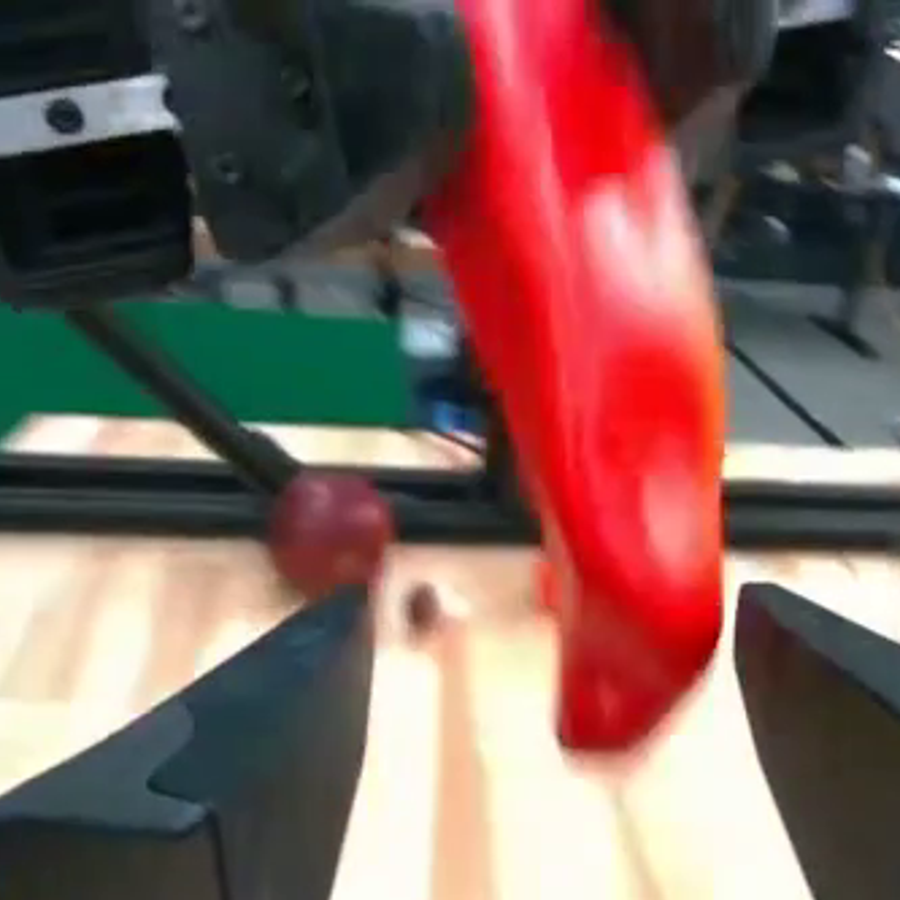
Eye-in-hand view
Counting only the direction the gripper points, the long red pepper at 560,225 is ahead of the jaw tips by 1 cm.
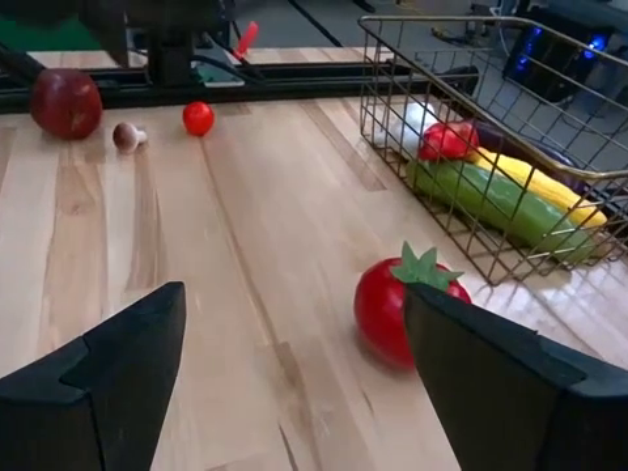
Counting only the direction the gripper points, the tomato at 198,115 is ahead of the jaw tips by 37 cm.
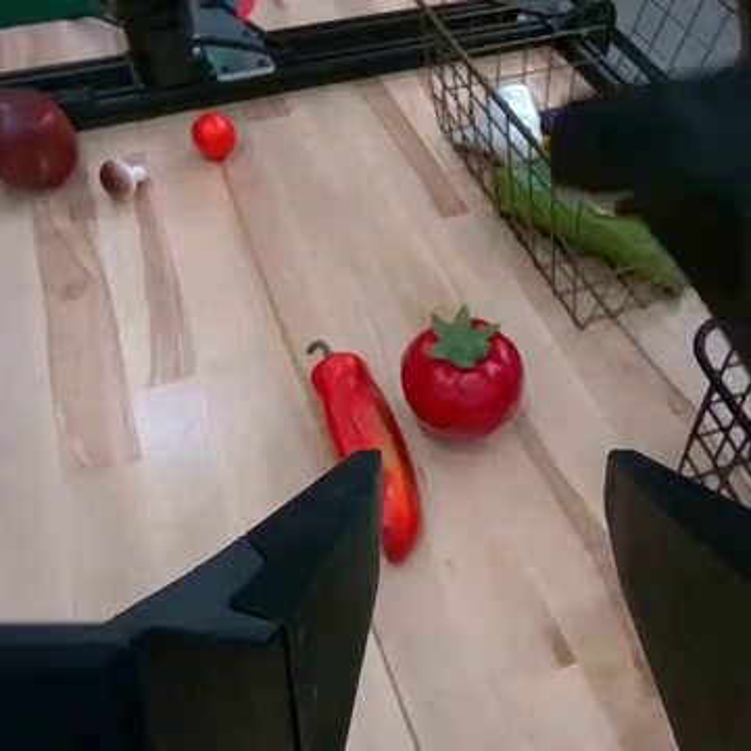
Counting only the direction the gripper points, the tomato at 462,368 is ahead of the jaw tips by 24 cm.
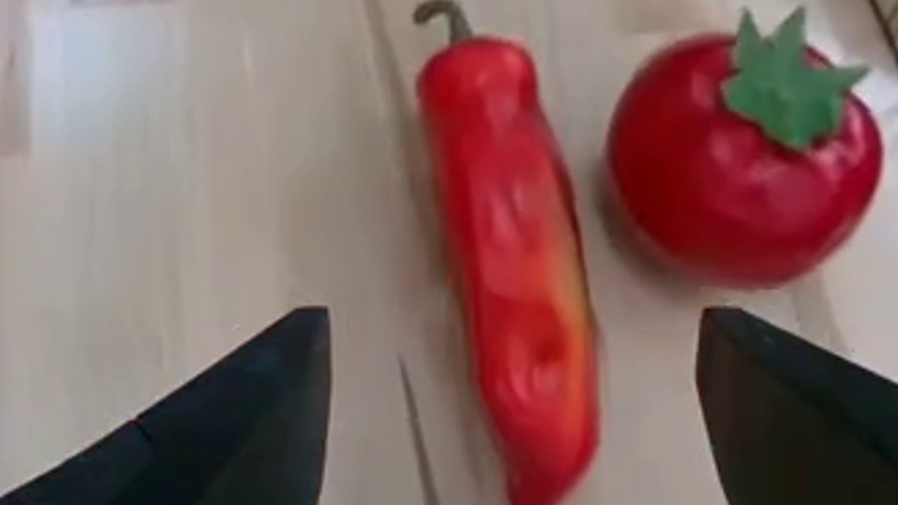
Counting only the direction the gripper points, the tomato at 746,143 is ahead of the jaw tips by 10 cm.
